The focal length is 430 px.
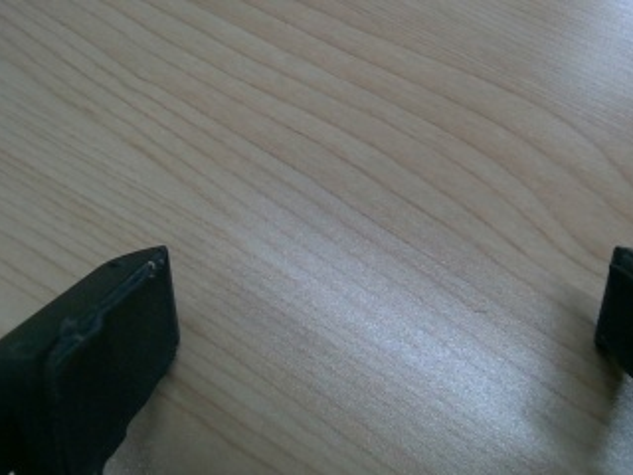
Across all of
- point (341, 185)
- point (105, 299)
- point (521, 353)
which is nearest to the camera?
point (105, 299)

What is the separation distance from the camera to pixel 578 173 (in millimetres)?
112

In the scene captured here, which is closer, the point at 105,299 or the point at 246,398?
the point at 105,299

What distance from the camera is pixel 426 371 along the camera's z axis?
0.305 ft

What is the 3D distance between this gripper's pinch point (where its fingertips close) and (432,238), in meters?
0.014

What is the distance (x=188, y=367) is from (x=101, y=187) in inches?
2.23

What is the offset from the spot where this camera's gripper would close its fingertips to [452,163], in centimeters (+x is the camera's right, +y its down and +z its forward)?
(2.0, -2.7, 0.5)

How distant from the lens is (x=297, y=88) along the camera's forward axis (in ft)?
0.433

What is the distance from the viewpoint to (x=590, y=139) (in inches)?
4.59

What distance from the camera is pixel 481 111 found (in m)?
0.123

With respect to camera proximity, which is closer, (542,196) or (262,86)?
(542,196)

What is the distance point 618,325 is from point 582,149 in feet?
0.200

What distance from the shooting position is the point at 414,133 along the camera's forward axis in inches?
4.78

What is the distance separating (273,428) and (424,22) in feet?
0.430

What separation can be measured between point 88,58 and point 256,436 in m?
0.128

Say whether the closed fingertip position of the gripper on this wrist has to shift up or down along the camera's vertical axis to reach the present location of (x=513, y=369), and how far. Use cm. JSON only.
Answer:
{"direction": "down", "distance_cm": 2.3}

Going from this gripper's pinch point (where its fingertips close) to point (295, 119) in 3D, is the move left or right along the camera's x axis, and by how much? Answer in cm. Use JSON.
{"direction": "left", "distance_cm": 2.3}

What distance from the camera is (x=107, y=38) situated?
14.7 cm

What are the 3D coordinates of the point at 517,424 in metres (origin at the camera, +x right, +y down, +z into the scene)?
(0.042, 0.039, 0.087)

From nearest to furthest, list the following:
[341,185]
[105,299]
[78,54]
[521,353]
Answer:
[105,299] < [521,353] < [341,185] < [78,54]

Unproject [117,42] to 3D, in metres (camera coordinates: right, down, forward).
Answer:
(-0.065, -0.064, 0.146)

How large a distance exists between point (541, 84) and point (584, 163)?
30mm

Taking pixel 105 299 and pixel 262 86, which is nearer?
pixel 105 299

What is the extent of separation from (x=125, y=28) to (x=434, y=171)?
114 millimetres

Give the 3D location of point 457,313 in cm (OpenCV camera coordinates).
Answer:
(3.3, 1.8, 9.8)

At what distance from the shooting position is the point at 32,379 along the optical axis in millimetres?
53

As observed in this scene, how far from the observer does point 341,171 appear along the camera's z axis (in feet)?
0.385
